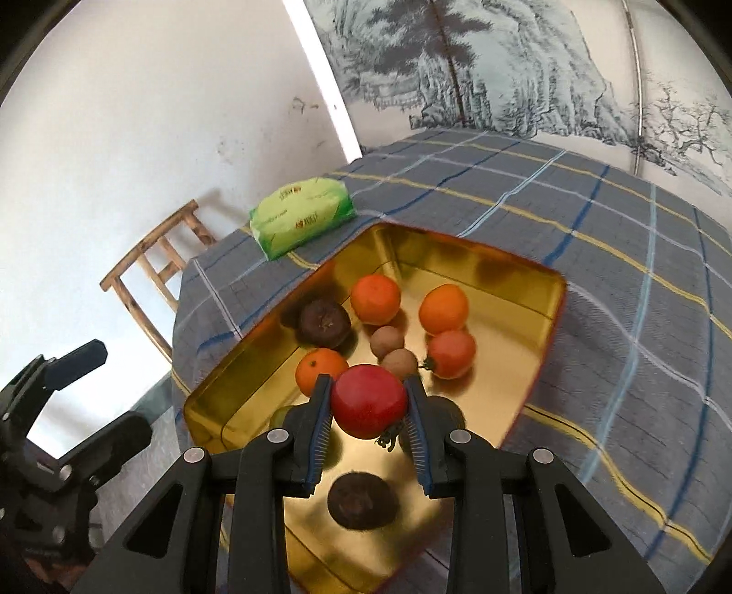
Depth comparison between point column 147, row 274 and point column 444, row 523: which is farther?
point column 147, row 274
What depth would a depth sensor at the camera report for point column 462, row 120, in meters? A rough figure will do. Leave out the unit.
0.64
Locate the gold-lined tin box with one point.
column 540, row 329
For this image, is the camera closer to point column 180, row 307 or not, when compared with the red tomato @ column 368, row 400? Answer yes or no.
No
What's the camera depth reading for the orange-red tomato @ column 452, row 354, in meters? A rough figure will do. Leave out the unit.
0.17
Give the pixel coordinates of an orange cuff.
Not in the image
Where in the image can you see the green tissue pack?
column 302, row 218
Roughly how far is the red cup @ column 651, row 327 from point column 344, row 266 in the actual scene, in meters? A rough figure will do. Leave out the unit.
Not in frame
